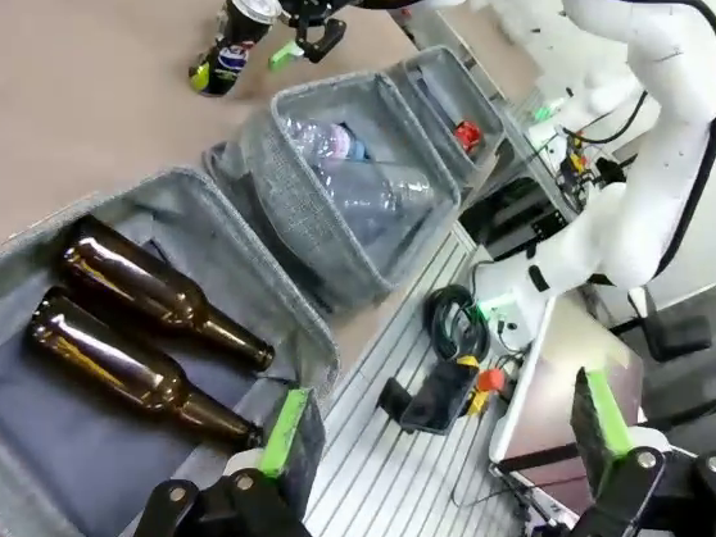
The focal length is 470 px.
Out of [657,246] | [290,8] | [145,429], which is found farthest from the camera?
[657,246]

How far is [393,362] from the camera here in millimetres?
737

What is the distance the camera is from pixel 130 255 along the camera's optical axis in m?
0.31

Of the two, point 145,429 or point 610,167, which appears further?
point 610,167

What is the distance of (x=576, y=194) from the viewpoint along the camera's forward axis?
194.1 centimetres

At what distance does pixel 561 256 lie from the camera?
83.7 cm

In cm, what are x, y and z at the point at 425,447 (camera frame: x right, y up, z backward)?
(10.7, -28.7, -70.2)

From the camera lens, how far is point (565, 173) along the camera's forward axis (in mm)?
1932

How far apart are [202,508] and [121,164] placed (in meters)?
0.38

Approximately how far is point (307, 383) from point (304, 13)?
419mm

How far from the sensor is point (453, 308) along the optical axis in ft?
2.89

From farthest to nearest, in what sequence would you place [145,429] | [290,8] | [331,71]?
[331,71]
[290,8]
[145,429]

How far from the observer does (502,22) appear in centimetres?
231.0

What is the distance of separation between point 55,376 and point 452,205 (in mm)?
509

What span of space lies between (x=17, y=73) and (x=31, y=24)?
0.08 metres

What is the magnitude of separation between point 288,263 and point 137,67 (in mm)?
278

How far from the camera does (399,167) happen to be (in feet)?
2.10

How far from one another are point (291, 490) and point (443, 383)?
0.58m

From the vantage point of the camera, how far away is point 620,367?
1189 millimetres

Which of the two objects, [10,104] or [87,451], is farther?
[10,104]

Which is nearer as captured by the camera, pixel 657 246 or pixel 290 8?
pixel 290 8

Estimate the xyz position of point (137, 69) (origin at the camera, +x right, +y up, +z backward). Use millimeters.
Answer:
(-242, 218, -441)

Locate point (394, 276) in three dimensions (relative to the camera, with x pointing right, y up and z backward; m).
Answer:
(0.036, -0.008, -0.463)
